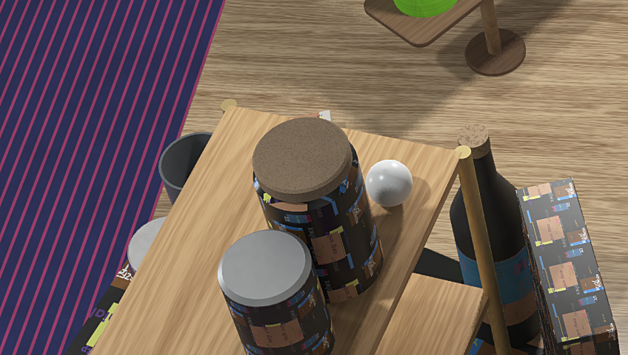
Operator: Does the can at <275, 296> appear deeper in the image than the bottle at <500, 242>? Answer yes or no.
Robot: No
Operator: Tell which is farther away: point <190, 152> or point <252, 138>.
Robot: Point <190, 152> is further.
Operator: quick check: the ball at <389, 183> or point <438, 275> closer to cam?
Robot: the ball at <389, 183>
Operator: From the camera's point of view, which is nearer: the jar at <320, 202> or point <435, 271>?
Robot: The jar at <320, 202>, by the look of it.
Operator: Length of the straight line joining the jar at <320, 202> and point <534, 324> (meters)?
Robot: It's about 0.59 meters.
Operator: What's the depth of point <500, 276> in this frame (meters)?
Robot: I'd say 1.99 meters.
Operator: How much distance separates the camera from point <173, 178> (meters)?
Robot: Roughly 2.24 meters from the viewpoint.
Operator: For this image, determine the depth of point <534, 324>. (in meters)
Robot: Somewhere near 2.07 meters.
